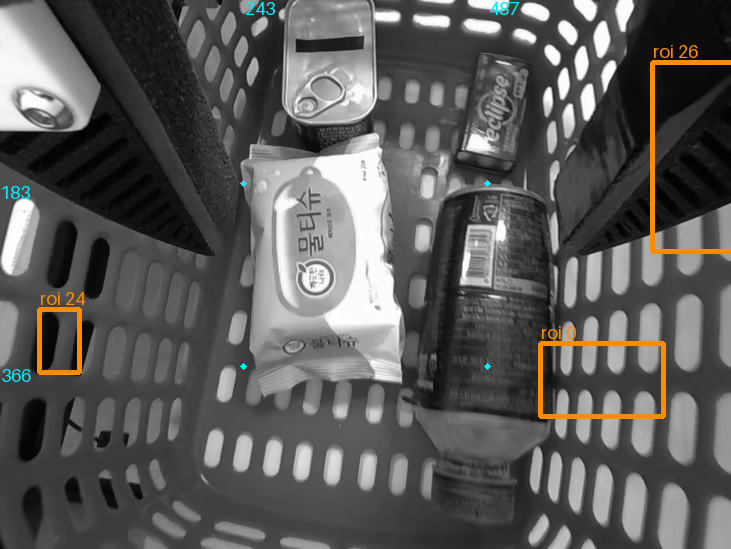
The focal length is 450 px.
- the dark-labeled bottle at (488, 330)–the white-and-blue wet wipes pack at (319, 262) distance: 92 mm
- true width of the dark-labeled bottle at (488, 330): 63 mm
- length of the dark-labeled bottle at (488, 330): 164 mm
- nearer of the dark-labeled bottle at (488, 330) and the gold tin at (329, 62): The dark-labeled bottle
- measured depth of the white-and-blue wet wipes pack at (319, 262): 236 mm
